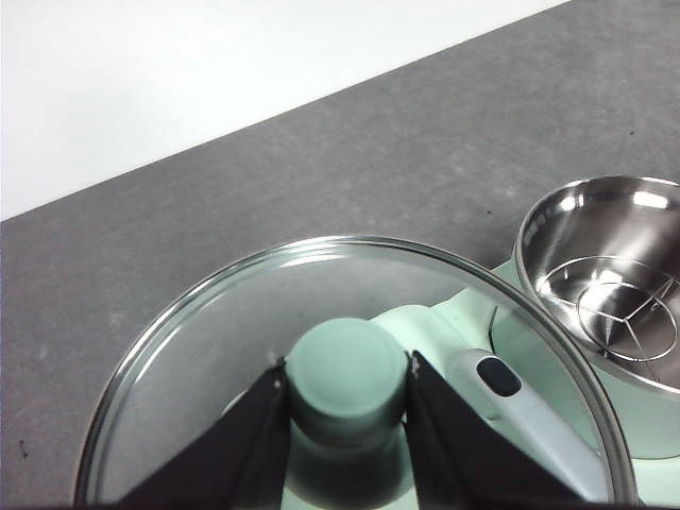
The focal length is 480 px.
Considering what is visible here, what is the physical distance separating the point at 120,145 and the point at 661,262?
0.526 metres

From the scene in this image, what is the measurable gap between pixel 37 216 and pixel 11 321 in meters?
0.138

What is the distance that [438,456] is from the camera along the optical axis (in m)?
0.079

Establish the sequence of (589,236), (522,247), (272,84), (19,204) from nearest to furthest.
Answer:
(522,247)
(589,236)
(19,204)
(272,84)

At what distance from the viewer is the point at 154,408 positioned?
15.8 centimetres

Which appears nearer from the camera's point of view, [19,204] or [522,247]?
[522,247]

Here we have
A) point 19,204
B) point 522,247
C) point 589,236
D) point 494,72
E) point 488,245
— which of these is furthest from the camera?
point 494,72

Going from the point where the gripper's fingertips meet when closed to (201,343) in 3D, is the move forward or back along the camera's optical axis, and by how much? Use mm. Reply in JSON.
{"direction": "forward", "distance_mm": 48}

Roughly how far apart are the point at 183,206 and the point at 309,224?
14.3 centimetres

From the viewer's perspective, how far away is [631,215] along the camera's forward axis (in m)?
0.325

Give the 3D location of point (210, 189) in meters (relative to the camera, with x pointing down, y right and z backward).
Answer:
(-0.074, -0.154, -0.541)

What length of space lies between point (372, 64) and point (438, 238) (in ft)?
1.018

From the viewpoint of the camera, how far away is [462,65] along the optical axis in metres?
0.679

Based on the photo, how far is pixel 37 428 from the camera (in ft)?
1.220

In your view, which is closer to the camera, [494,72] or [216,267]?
[216,267]

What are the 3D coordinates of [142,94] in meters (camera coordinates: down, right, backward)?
(-0.171, -0.218, -0.515)

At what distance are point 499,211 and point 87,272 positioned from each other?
0.414 m

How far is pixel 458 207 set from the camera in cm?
50.3

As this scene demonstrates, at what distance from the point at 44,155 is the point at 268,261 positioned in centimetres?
43.5

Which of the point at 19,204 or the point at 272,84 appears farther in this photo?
the point at 272,84

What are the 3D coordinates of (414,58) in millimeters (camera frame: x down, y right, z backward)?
(-282, 96, -696)

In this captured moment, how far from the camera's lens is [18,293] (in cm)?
45.8

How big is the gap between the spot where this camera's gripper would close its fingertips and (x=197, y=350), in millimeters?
72

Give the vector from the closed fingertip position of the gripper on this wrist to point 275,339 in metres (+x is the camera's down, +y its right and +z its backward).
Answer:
(0.003, -0.029, -0.062)

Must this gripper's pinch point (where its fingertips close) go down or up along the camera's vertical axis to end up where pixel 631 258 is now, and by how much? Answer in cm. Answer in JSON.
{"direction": "up", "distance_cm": 2.7}

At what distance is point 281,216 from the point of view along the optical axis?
0.508 meters

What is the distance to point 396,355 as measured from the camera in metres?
0.111
